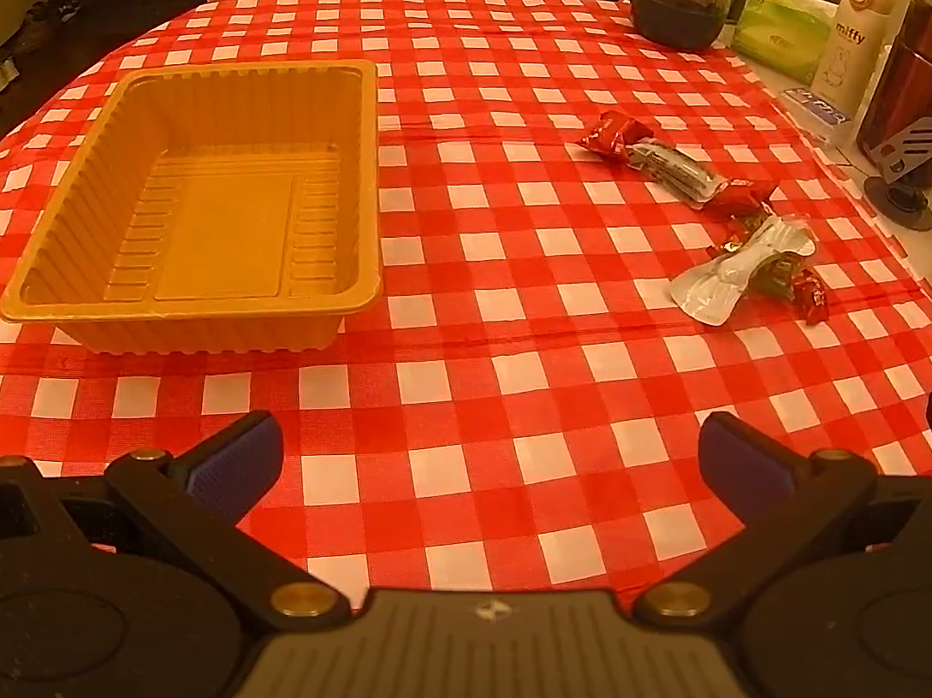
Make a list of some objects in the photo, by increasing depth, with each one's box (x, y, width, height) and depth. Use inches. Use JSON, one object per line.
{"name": "wrapped candy", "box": [750, 252, 78, 72], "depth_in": 16.7}
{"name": "yellow plastic basket", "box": [0, 61, 382, 292], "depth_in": 17.2}
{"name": "wrapped candy", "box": [577, 110, 198, 106], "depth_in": 20.7}
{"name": "shoe", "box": [10, 2, 50, 54], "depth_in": 87.5}

